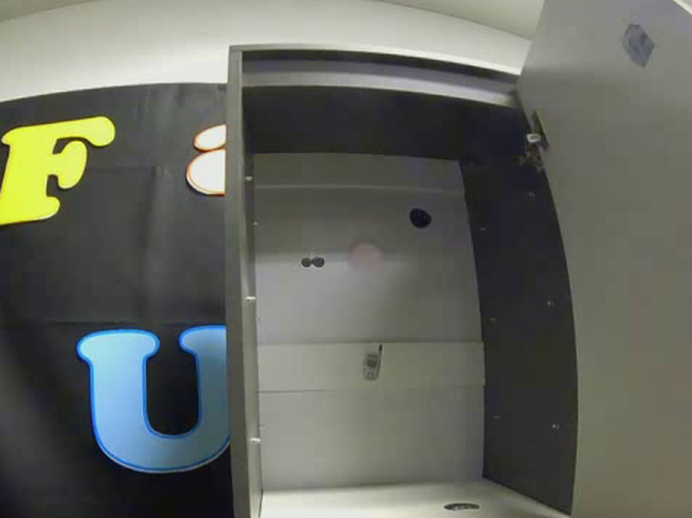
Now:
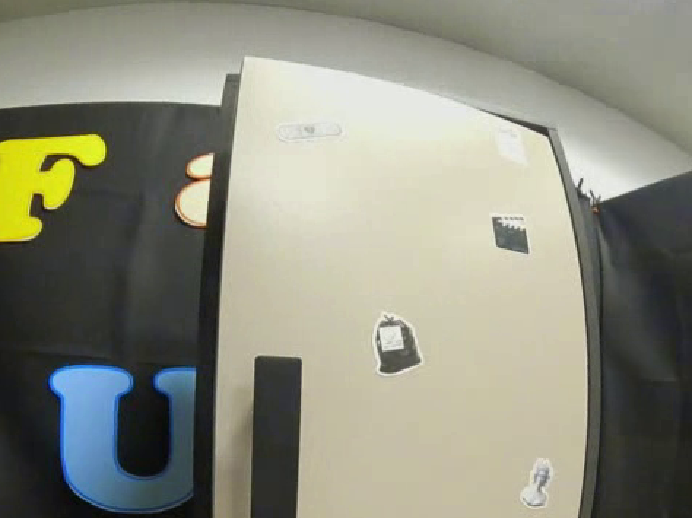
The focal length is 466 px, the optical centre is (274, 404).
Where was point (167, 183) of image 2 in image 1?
[177, 156]
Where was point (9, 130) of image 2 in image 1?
[17, 119]
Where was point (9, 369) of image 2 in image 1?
[37, 343]
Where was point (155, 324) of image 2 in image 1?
[178, 288]
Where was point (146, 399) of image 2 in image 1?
[173, 358]
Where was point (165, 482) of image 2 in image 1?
[197, 438]
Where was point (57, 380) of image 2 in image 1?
[85, 346]
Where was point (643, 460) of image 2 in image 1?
hidden
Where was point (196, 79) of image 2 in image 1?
[196, 60]
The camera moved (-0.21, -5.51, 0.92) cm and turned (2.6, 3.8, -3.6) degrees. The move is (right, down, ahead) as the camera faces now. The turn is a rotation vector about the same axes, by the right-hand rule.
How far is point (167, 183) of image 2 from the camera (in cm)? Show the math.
Same point in image 1: (177, 156)
Lens distortion: too large to triangulate
Depth ≈ 87.8 cm
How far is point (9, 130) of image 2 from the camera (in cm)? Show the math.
Same point in image 1: (17, 119)
Lens distortion: too large to triangulate
Depth ≈ 79.0 cm
